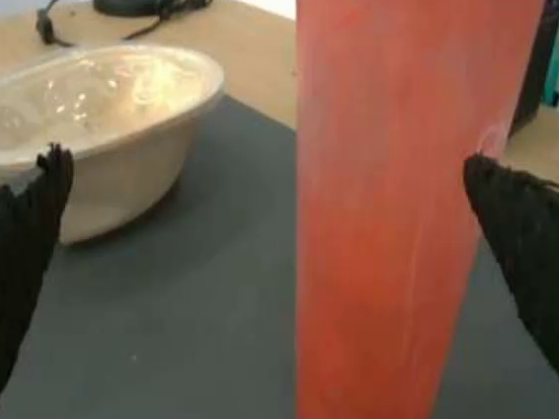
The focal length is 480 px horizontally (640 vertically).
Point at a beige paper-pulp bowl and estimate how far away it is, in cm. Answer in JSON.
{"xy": [123, 105], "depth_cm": 41.1}
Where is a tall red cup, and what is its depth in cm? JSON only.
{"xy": [417, 31], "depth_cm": 12.7}
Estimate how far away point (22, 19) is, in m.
0.76
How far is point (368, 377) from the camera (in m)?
0.17
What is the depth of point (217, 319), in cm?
30.8
